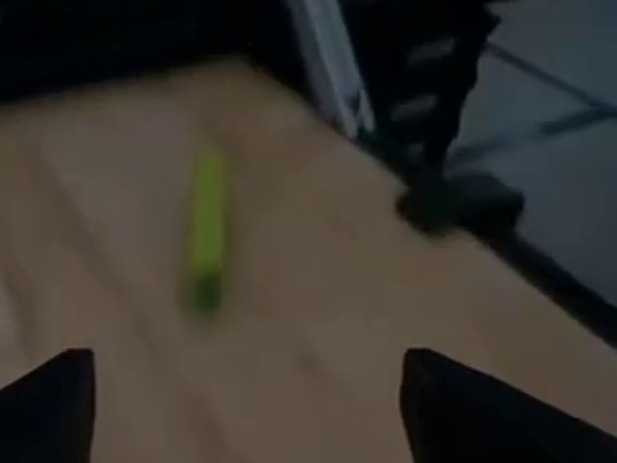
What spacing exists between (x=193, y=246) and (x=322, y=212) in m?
0.07

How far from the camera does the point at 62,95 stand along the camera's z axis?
14.36 inches

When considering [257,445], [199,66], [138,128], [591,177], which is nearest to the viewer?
[257,445]

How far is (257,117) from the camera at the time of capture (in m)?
0.37

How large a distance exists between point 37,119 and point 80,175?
0.193ft

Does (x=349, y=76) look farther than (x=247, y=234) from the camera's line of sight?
Yes

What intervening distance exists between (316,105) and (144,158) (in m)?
0.11

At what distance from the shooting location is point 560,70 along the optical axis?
2.41 metres

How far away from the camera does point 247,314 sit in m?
0.25

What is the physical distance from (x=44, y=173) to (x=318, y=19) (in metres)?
0.17

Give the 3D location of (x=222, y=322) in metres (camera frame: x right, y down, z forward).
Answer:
(-0.033, 0.034, 0.249)

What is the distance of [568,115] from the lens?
217.0 centimetres

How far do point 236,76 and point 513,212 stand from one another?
17.9 cm

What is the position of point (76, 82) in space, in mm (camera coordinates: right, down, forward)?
(-134, -87, 373)

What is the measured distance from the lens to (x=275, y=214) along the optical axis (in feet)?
1.00

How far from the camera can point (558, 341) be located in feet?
0.87

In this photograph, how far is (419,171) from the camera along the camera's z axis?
1.115 ft

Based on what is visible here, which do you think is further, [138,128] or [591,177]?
[591,177]

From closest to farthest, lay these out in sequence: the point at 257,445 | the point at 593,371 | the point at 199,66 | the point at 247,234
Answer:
the point at 257,445
the point at 593,371
the point at 247,234
the point at 199,66

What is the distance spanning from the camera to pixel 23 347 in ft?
0.74

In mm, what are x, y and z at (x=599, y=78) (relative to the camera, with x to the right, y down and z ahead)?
(936, -497, 2381)

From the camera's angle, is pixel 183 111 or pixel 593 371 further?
pixel 183 111

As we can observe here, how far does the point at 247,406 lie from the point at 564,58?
252.8 cm
